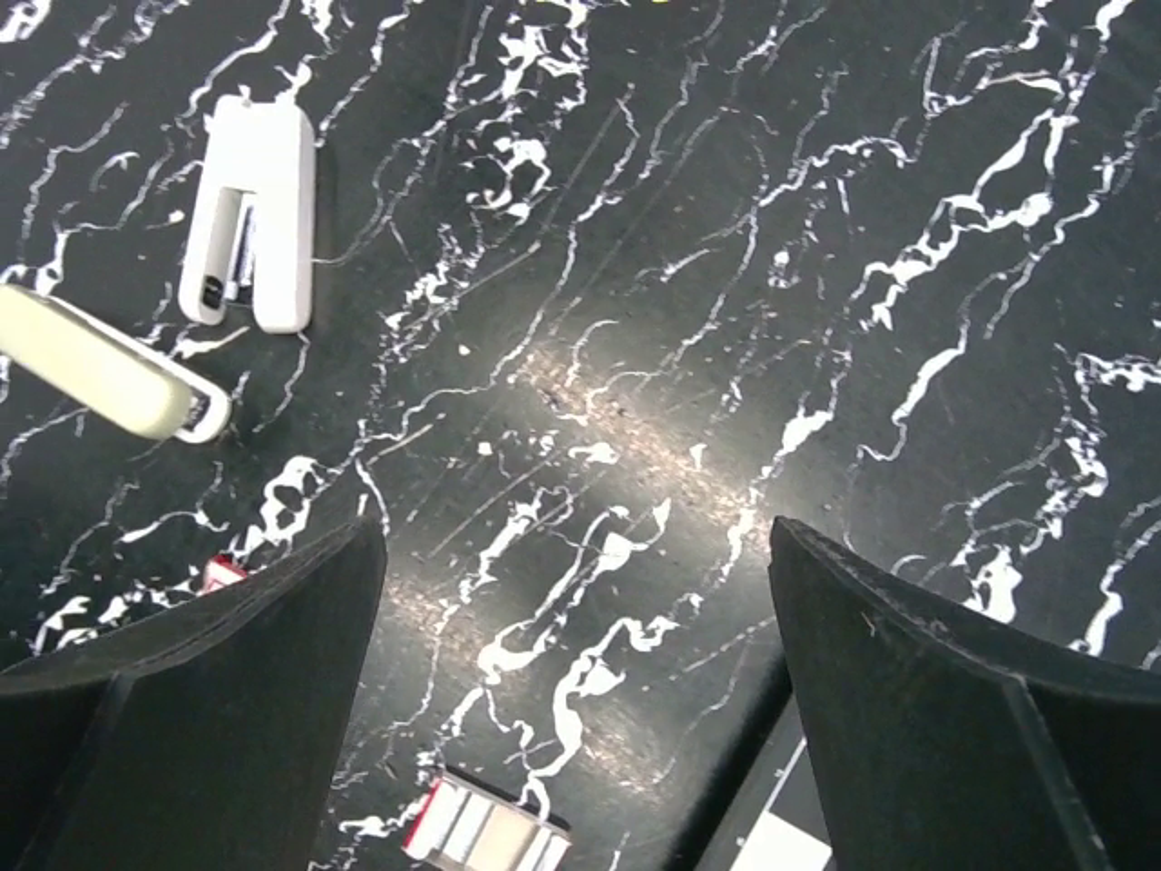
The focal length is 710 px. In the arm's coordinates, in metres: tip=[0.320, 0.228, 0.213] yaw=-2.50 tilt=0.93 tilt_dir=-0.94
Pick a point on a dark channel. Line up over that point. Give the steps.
Dark channel: at (256, 216)
Going straight down, the gripper lands at: (570, 509)
Gap right in the image ~ -0.141 m
Gap up in the image ~ 0.132 m
Image right, in the arm's axes = (cos(yaw), sin(yaw)) = (cos(-2.50), sin(-2.50)) = (-0.801, -0.598)
Image up, in the arm's axes = (-sin(yaw), cos(yaw)) = (0.598, -0.801)
Move = gap right * image right + gap up * image up = -0.141 * (-0.801, -0.598) + 0.132 * (0.598, -0.801) = (0.192, -0.021) m
New position = tip + move = (0.320, 0.228) + (0.192, -0.021) = (0.512, 0.207) m
Distance to move = sqrt(0.192**2 + (-0.021)**2) = 0.193 m
Lined up to begin with (within 0.02 m)? 0.193 >= 0.02, so no
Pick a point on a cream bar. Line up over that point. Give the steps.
Cream bar: at (109, 363)
Going straight down, the gripper lands at: (570, 509)
Gap right in the image ~ -0.192 m
Gap up in the image ~ 0.061 m
Image right, in the arm's axes = (cos(yaw), sin(yaw)) = (cos(-2.50), sin(-2.50)) = (-0.801, -0.598)
Image up, in the arm's axes = (-sin(yaw), cos(yaw)) = (0.598, -0.801)
Move = gap right * image right + gap up * image up = -0.192 * (-0.801, -0.598) + 0.061 * (0.598, -0.801) = (0.190, 0.066) m
New position = tip + move = (0.320, 0.228) + (0.190, 0.066) = (0.510, 0.294) m
Distance to move = sqrt(0.190**2 + 0.066**2) = 0.201 m
Lined up to begin with (within 0.02 m)? 0.201 >= 0.02, so no
